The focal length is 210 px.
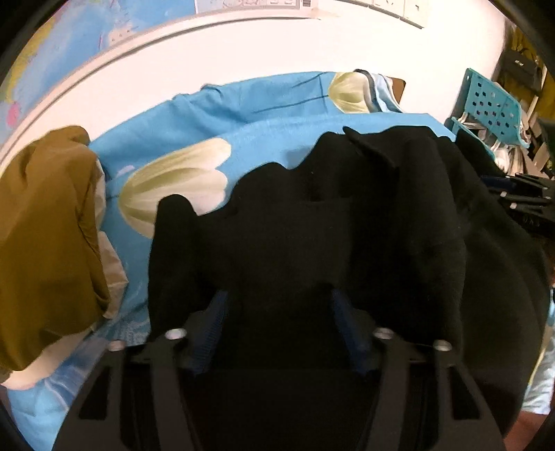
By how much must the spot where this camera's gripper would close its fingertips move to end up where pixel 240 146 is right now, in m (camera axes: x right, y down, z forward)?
(-0.039, -0.133, 0.081)

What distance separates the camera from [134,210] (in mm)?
177

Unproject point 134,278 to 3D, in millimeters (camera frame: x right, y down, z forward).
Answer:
(-117, 33, 146)

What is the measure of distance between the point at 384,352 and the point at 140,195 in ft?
0.768

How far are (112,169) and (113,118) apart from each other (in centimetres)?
7.2

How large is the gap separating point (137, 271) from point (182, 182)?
0.313 feet

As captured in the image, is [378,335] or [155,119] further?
[155,119]

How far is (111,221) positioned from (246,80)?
9.44 inches

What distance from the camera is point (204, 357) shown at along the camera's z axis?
0.072 metres

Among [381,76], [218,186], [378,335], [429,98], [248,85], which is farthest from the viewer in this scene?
[429,98]

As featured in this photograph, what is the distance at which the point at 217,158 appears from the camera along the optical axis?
0.668 feet

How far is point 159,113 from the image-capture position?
0.666 ft

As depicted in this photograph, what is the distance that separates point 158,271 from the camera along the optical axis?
0.412 feet

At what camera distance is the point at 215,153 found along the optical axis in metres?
0.205

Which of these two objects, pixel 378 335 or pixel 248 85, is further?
pixel 248 85

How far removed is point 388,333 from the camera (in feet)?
0.251

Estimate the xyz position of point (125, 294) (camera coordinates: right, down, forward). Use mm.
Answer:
(-123, 46, 137)

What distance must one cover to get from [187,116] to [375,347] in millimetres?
293

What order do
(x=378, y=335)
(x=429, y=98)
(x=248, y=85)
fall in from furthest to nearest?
(x=429, y=98) > (x=248, y=85) > (x=378, y=335)

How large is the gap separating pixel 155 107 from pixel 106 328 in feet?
0.820

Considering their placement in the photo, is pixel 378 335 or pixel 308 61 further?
pixel 308 61

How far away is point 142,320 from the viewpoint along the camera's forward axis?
13.1cm

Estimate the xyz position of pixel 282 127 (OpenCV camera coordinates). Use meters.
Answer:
(0.007, -0.126, 0.220)

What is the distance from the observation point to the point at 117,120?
0.615 feet

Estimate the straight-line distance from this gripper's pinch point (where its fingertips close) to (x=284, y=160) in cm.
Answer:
13.4

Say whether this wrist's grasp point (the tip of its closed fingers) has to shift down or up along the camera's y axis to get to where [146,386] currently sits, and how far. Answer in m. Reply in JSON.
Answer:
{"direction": "down", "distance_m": 0.020}

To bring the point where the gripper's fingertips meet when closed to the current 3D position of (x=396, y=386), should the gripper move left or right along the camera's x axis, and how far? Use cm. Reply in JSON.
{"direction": "right", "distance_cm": 4.0}
